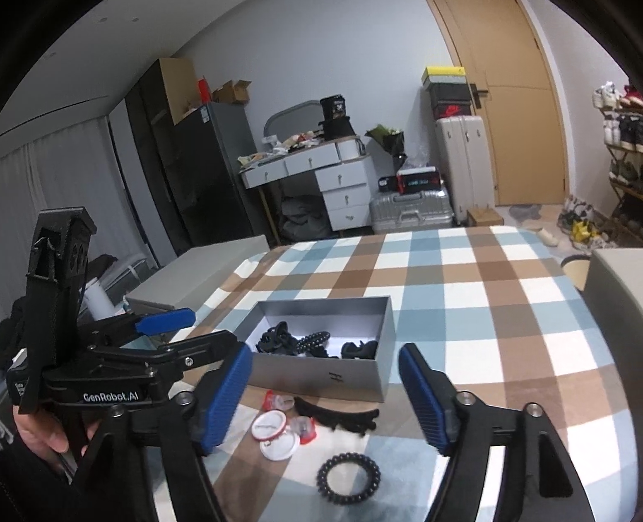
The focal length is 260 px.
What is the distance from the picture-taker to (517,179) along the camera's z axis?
1552 mm

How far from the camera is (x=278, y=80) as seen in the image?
183.0 cm

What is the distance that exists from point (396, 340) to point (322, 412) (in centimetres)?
12.7

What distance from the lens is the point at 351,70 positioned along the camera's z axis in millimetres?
1619

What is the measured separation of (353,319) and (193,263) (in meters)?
0.609

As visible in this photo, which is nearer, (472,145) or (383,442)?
(383,442)

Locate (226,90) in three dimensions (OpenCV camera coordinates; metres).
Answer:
(-0.868, -1.585, 1.842)

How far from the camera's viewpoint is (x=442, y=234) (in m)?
0.525

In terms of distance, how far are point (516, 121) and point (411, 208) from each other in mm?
1311

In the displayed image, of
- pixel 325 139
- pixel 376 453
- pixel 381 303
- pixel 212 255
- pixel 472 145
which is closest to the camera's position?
pixel 376 453

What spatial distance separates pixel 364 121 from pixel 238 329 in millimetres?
1981

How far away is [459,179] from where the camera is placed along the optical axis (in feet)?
4.352

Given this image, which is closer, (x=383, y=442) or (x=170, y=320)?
(x=383, y=442)

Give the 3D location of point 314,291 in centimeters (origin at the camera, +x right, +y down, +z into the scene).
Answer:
(-1.3, 5.4, 45.4)

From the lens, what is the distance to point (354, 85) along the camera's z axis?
1678 millimetres

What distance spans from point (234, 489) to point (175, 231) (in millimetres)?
2883

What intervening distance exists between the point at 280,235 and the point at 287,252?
158.0 cm

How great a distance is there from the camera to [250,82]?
1.895 metres

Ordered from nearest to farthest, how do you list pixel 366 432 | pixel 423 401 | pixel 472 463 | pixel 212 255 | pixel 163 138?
pixel 472 463 → pixel 423 401 → pixel 366 432 → pixel 212 255 → pixel 163 138

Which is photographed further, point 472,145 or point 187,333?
point 472,145

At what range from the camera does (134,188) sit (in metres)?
2.424

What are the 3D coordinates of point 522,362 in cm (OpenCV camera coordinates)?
(21.1, 10.2, 19.0)

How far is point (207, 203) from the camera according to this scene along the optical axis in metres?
2.112
